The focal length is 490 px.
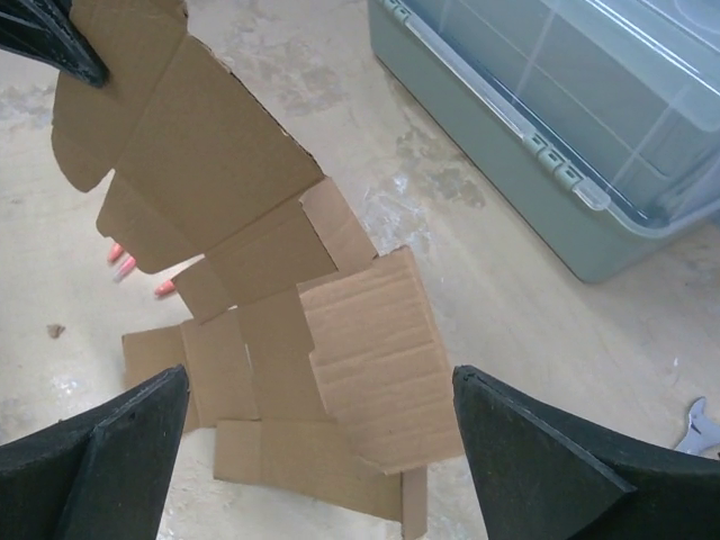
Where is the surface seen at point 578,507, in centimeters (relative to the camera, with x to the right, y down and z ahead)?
(3.3, 3.6, 7.6)

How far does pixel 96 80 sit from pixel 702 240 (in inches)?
21.30

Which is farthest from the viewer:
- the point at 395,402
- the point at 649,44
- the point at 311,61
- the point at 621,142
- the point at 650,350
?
the point at 311,61

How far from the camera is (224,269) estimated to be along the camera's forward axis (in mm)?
327

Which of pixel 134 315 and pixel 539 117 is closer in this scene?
pixel 539 117

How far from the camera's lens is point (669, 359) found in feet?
1.426

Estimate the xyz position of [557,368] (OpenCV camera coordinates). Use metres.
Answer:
(0.168, 0.084, 0.427)

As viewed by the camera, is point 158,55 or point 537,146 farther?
point 537,146

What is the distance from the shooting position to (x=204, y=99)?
0.784 feet

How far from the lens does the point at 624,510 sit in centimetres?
6.5

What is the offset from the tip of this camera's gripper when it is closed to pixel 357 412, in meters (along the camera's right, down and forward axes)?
(0.011, 0.026, 0.038)

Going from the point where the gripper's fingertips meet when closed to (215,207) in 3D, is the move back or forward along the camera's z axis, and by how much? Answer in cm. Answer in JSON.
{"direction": "forward", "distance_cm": 14.3}

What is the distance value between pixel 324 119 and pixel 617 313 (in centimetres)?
36.7

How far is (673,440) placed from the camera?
400 mm

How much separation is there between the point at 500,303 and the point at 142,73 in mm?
346

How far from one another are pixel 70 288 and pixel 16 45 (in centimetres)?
27.1

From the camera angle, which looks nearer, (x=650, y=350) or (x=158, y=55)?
(x=158, y=55)

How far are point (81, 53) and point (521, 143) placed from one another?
32.8 cm

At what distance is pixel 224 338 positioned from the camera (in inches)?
14.64

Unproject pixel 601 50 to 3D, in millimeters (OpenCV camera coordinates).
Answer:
(163, -149, 342)

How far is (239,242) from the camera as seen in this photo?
0.301m

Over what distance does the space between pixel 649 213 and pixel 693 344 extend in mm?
155

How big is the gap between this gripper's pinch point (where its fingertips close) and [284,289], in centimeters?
16.2

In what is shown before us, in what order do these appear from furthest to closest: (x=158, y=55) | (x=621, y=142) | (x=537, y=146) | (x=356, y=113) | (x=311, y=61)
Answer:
(x=311, y=61), (x=356, y=113), (x=537, y=146), (x=621, y=142), (x=158, y=55)

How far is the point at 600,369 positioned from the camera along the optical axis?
428 millimetres

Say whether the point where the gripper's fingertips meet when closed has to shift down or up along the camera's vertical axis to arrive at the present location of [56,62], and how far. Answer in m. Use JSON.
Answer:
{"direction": "up", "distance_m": 0.138}

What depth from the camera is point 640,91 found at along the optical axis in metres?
0.330
